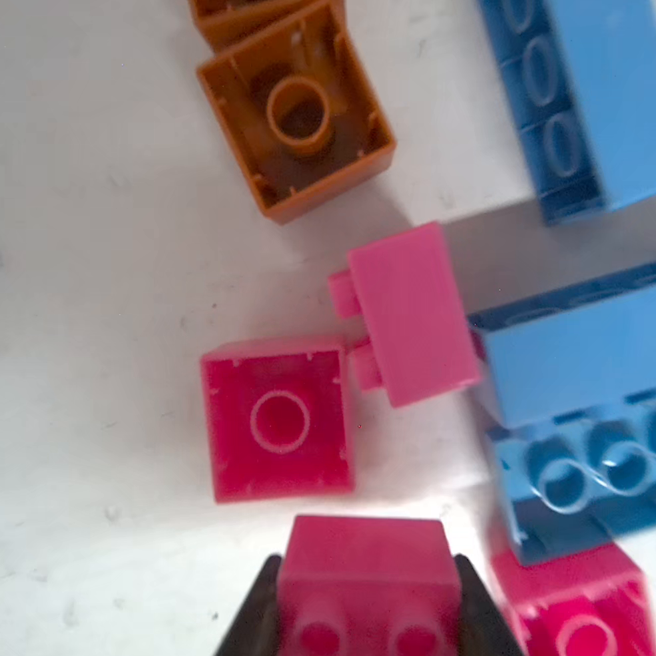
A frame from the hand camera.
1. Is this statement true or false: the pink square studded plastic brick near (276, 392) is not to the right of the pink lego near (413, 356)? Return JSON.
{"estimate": "true"}
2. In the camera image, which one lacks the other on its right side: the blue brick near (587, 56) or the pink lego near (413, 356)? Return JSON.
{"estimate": "the blue brick"}
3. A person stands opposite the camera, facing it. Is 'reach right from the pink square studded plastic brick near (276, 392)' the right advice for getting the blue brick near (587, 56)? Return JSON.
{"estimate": "no"}
